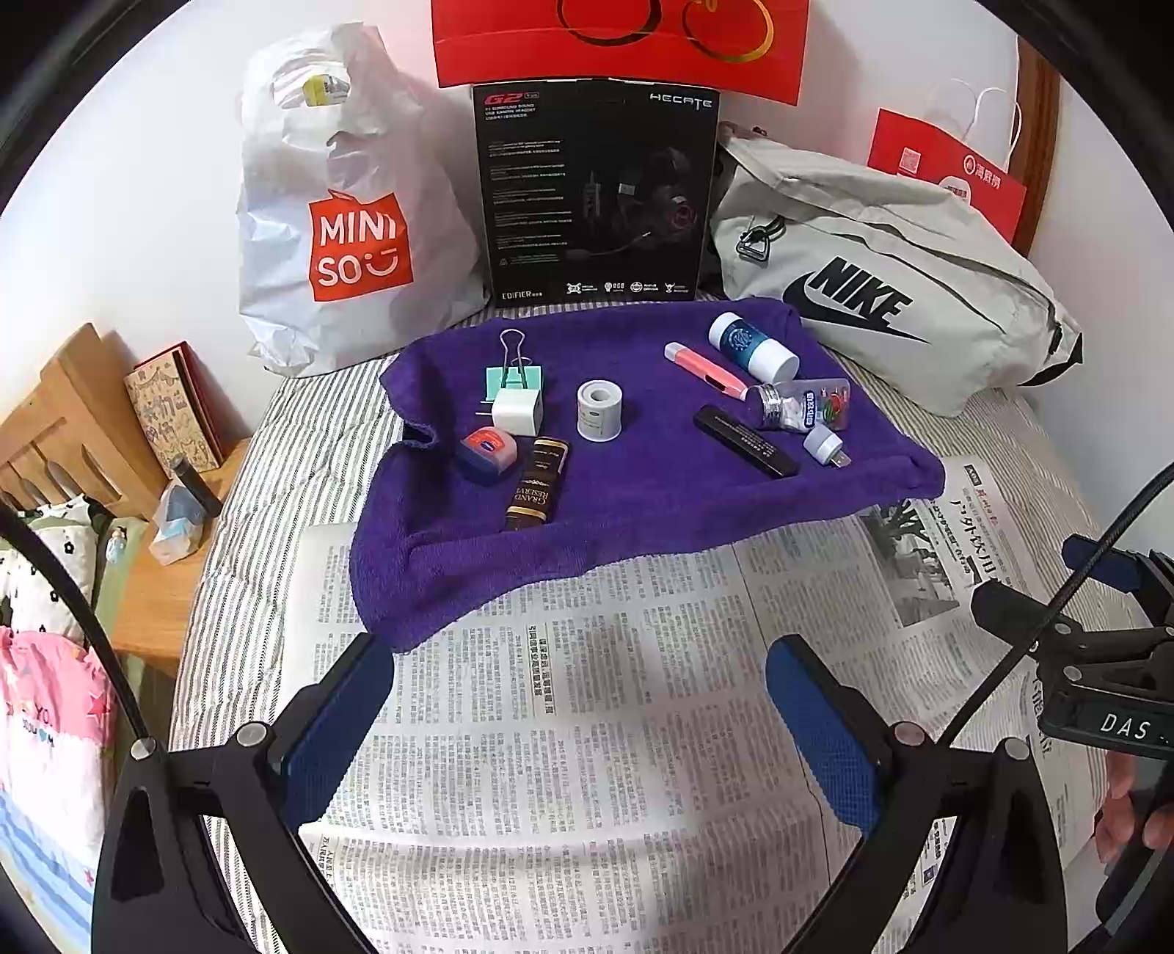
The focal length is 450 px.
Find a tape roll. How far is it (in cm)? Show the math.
Pixel: (599, 409)
Endpoints: (599, 380), (599, 442)
Apparent size = 442 − 380 = 62 px
True size ≈ 4.1 cm
Distance from the camera = focal length × true size / apparent size = 450 × 4.1 / 62 = 29.8 cm
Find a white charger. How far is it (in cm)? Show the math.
Pixel: (516, 412)
Endpoints: (491, 410), (542, 413)
Apparent size = √((542 − 491)² + (413 − 410)²) = 51 px
True size ≈ 3.3 cm
Distance from the camera = focal length × true size / apparent size = 450 × 3.3 / 51 = 29.1 cm
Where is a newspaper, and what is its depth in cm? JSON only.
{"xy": [588, 734], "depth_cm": 19.2}
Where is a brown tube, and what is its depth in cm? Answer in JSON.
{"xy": [535, 494], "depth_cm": 26.0}
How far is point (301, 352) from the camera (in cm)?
33.6
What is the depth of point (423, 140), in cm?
23.3
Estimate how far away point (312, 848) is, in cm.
14.5
